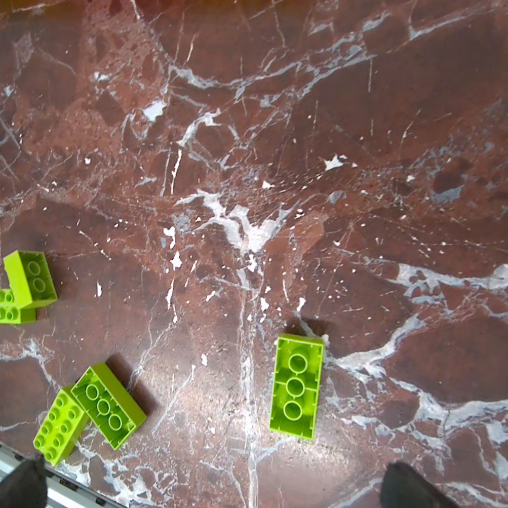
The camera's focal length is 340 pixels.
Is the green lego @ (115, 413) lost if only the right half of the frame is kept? Yes.
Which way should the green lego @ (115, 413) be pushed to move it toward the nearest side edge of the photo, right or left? Left.
